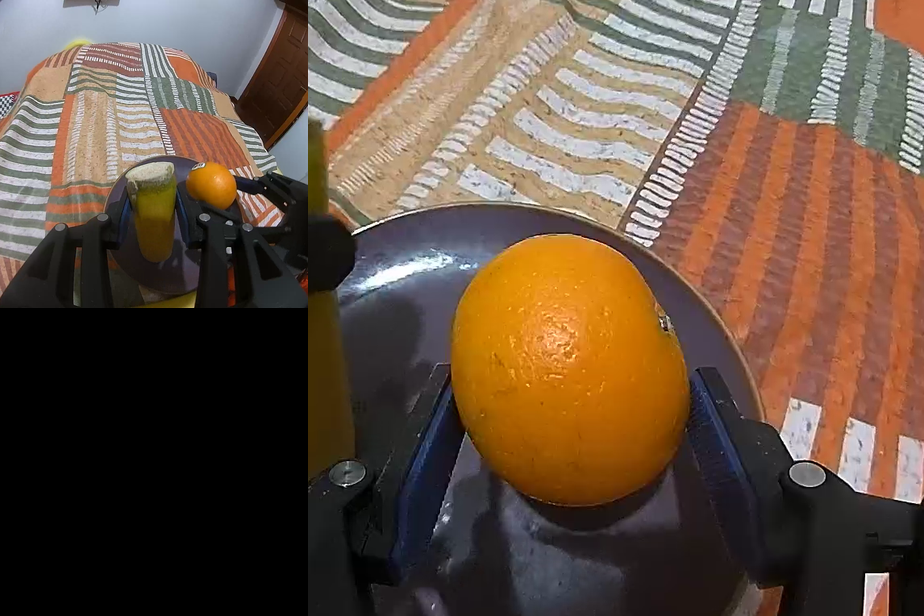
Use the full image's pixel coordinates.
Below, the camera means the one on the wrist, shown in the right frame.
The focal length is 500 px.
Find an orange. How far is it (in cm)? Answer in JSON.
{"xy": [571, 369], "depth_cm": 8.9}
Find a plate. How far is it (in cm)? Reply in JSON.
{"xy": [587, 609], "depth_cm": 11.8}
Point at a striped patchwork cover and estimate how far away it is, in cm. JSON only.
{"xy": [750, 108], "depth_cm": 27.2}
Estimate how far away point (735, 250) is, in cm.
20.0
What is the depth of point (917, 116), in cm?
25.9
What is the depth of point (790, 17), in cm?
31.2
